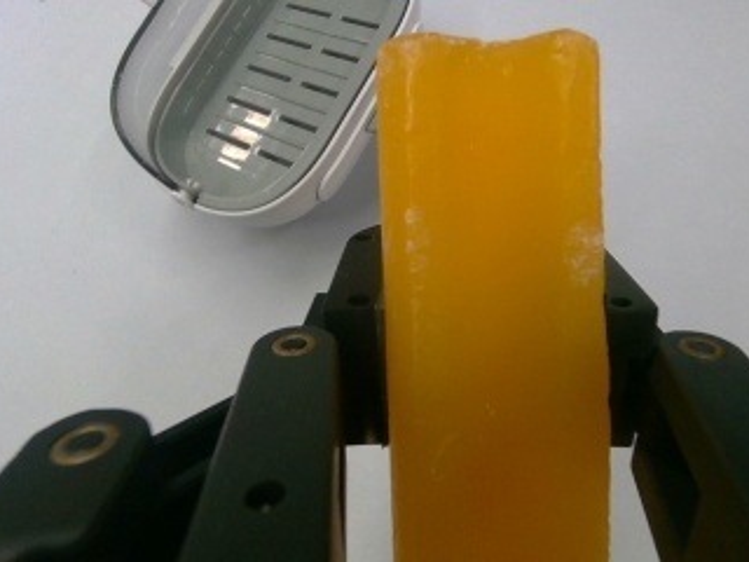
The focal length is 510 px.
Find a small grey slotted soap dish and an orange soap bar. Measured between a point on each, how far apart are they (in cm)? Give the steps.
Small grey slotted soap dish: at (244, 99), depth ≈ 20.0 cm
Orange soap bar: at (488, 104), depth ≈ 7.7 cm
Offset in the image plane ≈ 9.5 cm
Depth offset = 20.0 − 7.7 = 12.3 cm
Total distance = √(offset in the image plane² + depth offset²) = √(9.5² + 12.3²) = 15.5 cm
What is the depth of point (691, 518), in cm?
6.8
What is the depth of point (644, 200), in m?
0.232
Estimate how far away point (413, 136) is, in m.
0.076
